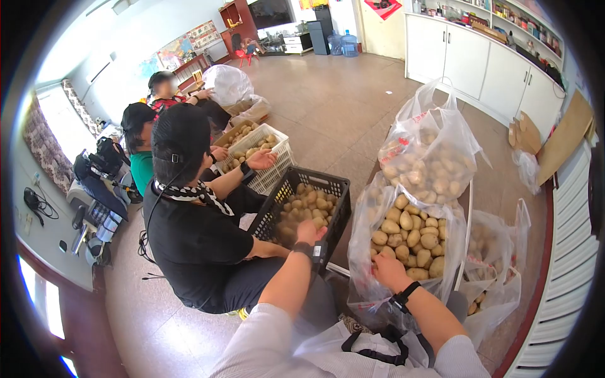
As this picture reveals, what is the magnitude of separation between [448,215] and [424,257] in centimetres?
17.3

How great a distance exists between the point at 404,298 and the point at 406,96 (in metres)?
2.42

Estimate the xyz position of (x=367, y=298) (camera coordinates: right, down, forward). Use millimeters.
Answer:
(182, 330, 520)

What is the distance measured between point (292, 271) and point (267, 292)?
0.276 ft

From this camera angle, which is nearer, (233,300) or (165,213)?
(165,213)

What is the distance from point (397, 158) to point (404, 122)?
18.3cm

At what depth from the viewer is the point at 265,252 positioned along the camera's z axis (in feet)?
2.19

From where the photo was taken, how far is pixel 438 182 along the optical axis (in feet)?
2.17

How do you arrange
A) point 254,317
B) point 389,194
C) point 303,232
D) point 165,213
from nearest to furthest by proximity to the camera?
point 254,317 → point 165,213 → point 303,232 → point 389,194

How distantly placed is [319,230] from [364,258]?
190mm

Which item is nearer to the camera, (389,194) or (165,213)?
(165,213)

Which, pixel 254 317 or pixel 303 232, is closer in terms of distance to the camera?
pixel 254 317

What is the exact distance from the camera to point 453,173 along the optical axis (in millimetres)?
694

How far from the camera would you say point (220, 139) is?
1.62m

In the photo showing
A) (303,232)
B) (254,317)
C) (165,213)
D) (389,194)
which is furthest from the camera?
(389,194)

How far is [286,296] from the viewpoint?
409 millimetres

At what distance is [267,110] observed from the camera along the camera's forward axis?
74.84 inches

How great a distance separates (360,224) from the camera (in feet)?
2.28

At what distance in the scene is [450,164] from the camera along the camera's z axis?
0.69 meters

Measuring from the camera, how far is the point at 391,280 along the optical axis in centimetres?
45.1

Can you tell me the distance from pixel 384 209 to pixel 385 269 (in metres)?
0.25

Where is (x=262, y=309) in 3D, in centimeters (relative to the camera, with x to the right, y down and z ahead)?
(-10.1, 25.2, 35.4)

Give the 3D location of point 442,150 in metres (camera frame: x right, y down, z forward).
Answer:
(0.612, -0.194, 0.721)
